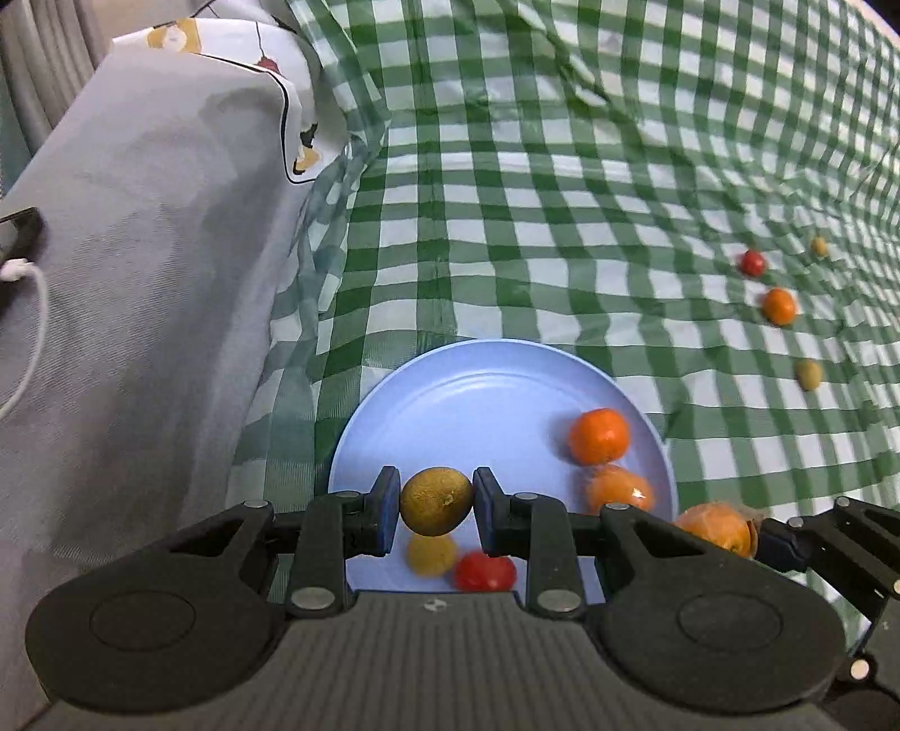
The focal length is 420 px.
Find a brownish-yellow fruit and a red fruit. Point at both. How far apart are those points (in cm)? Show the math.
Brownish-yellow fruit: at (436, 498), depth ≈ 12.7 cm
Red fruit: at (476, 572), depth ≈ 19.1 cm
Offset across the image ≈ 6.2 cm
Depth offset = 19.1 - 12.7 = 6.4 cm
Total distance = sqrt(offset across the image^2 + depth offset^2) = sqrt(6.2^2 + 6.4^2) = 8.9 cm
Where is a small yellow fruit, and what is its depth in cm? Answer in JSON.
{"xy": [429, 556], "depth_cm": 19.8}
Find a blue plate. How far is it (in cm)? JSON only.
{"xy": [498, 404], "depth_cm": 25.7}
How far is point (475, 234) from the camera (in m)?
0.35
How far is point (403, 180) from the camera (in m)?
0.39
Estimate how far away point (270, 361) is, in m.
0.25
